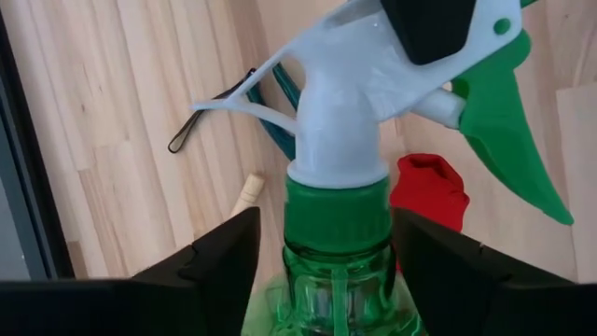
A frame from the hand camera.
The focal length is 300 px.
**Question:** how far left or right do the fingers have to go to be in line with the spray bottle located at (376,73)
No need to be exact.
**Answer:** 7 millimeters right

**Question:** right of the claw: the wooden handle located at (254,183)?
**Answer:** Nope

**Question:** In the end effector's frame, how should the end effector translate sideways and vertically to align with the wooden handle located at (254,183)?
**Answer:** 57 millimeters left, 57 millimeters down

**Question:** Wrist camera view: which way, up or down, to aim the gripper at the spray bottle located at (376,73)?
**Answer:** Up

